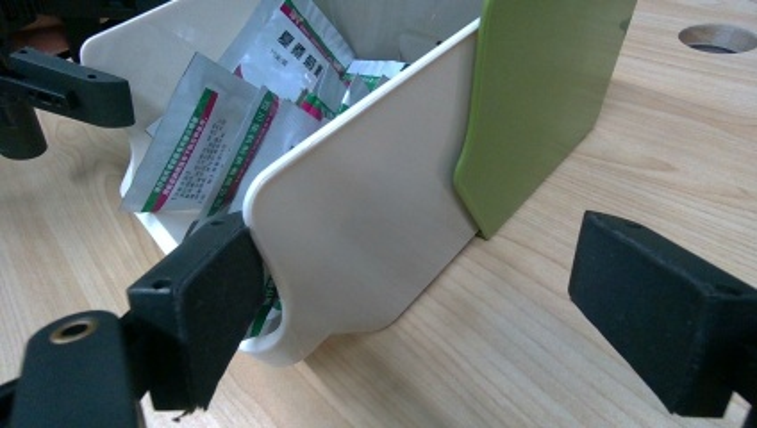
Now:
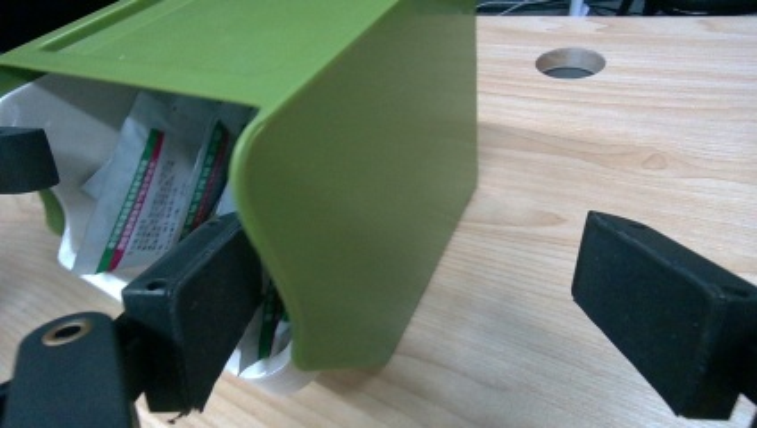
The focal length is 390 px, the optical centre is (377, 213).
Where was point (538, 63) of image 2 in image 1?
[681, 35]
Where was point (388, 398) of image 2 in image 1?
[485, 263]
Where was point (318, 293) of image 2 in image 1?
[485, 127]
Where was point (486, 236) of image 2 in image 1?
[595, 167]
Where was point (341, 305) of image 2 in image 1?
[490, 152]
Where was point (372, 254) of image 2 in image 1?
[519, 124]
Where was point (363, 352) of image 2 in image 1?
[483, 209]
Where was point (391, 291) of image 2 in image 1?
[515, 172]
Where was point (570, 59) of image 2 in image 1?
[718, 37]
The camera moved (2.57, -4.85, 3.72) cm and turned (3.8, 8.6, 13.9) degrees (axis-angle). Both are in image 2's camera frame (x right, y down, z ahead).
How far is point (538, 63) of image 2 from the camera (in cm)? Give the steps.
Match in image 1: (681, 35)
Lens distortion: small
Corrected for the turn = (681, 35) rotated by (-3.8, -8.6, -13.9) degrees = (548, 26)
Disparity in y = 26 - 63 = -37 px
Pixels from centre = 26 - 213 = -187 px
Depth = (focal length * move down - pixels from centre * move ahead) / disparity = (390 * (-4.85) - (-187) * 3.72) / (-37) = (-1891.5 - (-695.64)) / (-37) = -1195.86 / (-37) = 32.3 cm
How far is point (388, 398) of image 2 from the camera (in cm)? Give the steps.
Match in image 1: (485, 263)
Lens distortion: small
Corrected for the turn = (485, 263) rotated by (-3.8, -8.6, -13.9) degrees = (437, 267)
Disparity in y = 267 - 398 = -131 px
Pixels from centre = 267 - 213 = 54 px
Depth = (focal length * move down - pixels from centre * move ahead) / disparity = (390 * (-4.85) - 54 * 3.72) / (-131) = (-1891.5 - 200.88) / (-131) = -2092.38 / (-131) = 16.0 cm
